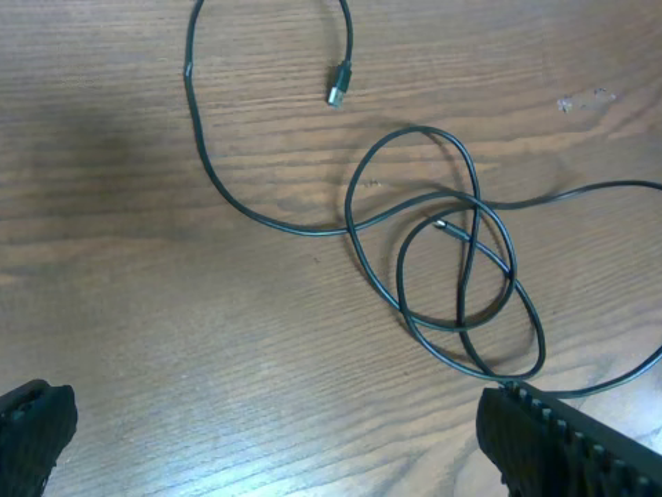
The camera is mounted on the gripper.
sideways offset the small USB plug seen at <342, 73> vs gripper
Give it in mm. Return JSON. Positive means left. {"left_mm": -49}
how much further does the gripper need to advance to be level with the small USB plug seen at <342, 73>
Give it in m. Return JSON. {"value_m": 0.306}
